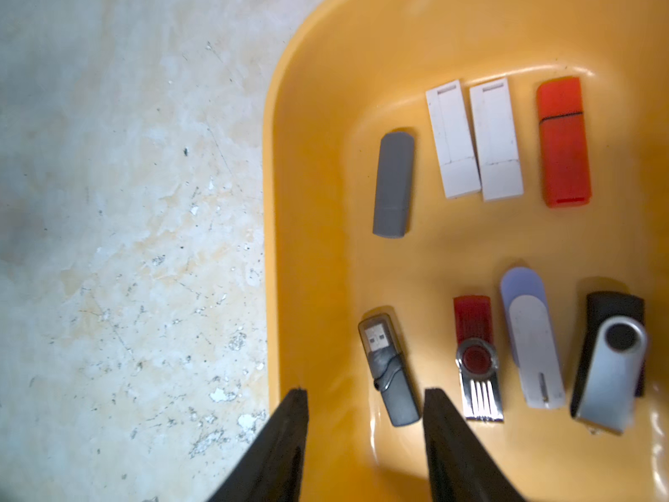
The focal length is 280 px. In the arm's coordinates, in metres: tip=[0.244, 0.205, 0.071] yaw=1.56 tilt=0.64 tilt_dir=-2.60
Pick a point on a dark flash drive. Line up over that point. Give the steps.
Dark flash drive: pixel (390, 368)
Going straight down, the gripper lands at: (396, 354)
Error right in the picture ≈ -0.003 m
Error up in the picture ≈ -0.007 m
Picture right, in the arm's axes = (cos(yaw), sin(yaw)) = (cos(1.56), sin(1.56)) = (0.011, 1.000)
Picture up, in the arm's axes = (-sin(yaw), cos(yaw)) = (-1.000, 0.011)
Move = error right × picture right + error up × picture up = -0.003 × (0.011, 1.000) + (-0.007) × (-1.000, 0.011) = (0.007, -0.003) m
New position = tip + move = (0.244, 0.205) + (0.007, -0.003) = (0.251, 0.202) m
Length of the move = √(0.007² + (-0.003)²) = 0.008 m
Lined up before moving (within 0.02 m)? 0.008 < 0.02, so yes
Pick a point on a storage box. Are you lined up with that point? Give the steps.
Storage box: pixel (284, 216)
Going straight down, the gripper lands at: (396, 354)
Error right in the picture ≈ -0.037 m
Error up in the picture ≈ 0.064 m
Picture right, in the arm's axes = (cos(yaw), sin(yaw)) = (cos(1.56), sin(1.56)) = (0.011, 1.000)
Picture up, in the arm's axes = (-sin(yaw), cos(yaw)) = (-1.000, 0.011)
Move = error right × picture right + error up × picture up = -0.037 × (0.011, 1.000) + 0.064 × (-1.000, 0.011) = (-0.064, -0.036) m
New position = tip + move = (0.244, 0.205) + (-0.064, -0.036) = (0.180, 0.169) m
Length of the move = √((-0.064)² + (-0.036)²) = 0.073 m
Lined up (within 0.02 m)? 0.073 ≥ 0.02, so no
